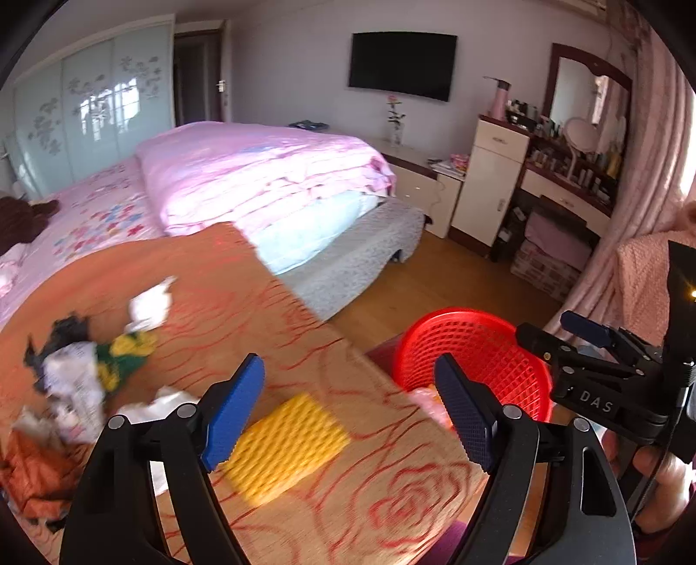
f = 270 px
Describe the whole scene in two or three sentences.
A bedroom has a bed piled with pink bedding, a wall-mounted TV, and a vanity with a mirror beside pink curtains. In the foreground, crumpled wrappers and tissues and a yellow textured item lie on an orange rose-patterned cloth, with a red plastic basket next to it. Black gripper jaws with blue pads reach in from the bottom, and another gripper is visible on the right.
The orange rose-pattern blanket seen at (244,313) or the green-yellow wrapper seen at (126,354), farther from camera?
the orange rose-pattern blanket
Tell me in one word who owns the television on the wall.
Unknown
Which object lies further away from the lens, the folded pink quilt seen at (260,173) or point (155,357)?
the folded pink quilt seen at (260,173)
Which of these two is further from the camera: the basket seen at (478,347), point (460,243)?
point (460,243)
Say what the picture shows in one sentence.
The picture shows a bedroom seen past a gripper, with scattered litter on an orange patterned cloth and a red basket beside it.
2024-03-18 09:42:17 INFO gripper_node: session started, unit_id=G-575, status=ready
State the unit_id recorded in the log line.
The unit_id is G-575.
